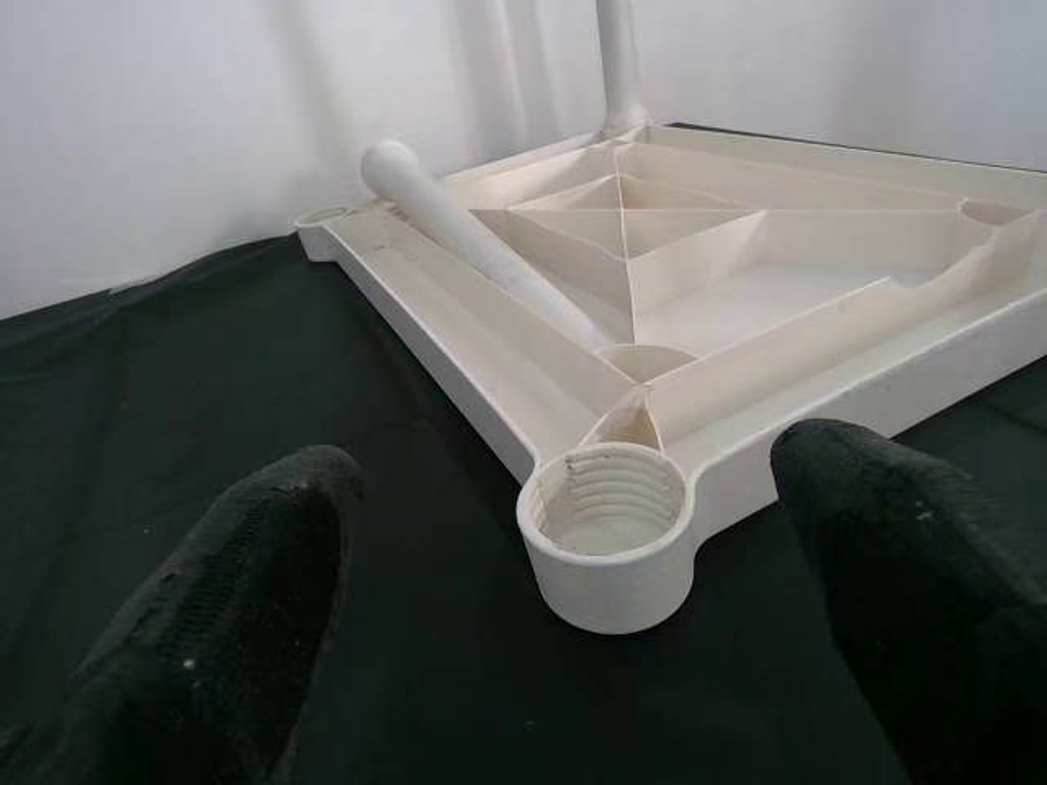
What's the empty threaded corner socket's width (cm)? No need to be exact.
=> Approximately 5 cm
